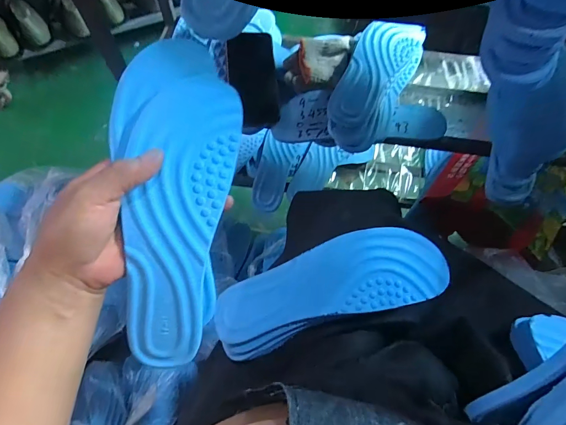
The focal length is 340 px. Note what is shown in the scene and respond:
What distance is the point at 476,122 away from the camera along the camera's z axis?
523mm

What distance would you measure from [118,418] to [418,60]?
0.797 meters

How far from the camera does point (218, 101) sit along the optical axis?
285 millimetres

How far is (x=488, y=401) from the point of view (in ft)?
0.864

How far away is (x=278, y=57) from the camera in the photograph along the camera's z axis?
0.534m

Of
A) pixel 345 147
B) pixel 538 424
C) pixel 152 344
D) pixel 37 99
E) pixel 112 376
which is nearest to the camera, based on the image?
pixel 538 424

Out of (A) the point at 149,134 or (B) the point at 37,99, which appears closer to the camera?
(A) the point at 149,134

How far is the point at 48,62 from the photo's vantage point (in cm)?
106.9

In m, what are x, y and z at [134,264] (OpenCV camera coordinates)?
(-0.119, 0.041, 0.273)

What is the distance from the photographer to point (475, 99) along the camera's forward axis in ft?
1.754

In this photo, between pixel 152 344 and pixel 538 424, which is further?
pixel 152 344

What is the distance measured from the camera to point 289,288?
0.372 metres

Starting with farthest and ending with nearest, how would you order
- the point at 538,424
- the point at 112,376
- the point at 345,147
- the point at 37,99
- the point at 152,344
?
1. the point at 37,99
2. the point at 112,376
3. the point at 345,147
4. the point at 152,344
5. the point at 538,424

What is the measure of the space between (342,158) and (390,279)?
0.391 metres

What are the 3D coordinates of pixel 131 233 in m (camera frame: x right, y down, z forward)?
(-0.120, 0.017, 0.269)

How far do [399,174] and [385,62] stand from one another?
0.274 meters

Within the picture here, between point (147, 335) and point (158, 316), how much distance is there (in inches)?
0.80

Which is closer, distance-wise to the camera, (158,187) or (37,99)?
(158,187)

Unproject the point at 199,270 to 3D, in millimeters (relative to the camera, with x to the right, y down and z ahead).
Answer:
(-69, 48, 284)

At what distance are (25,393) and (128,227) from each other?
0.135 meters

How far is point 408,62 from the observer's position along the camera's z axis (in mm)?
521

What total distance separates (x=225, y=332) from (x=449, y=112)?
45.6 cm

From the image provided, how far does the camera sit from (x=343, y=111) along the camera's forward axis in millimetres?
467
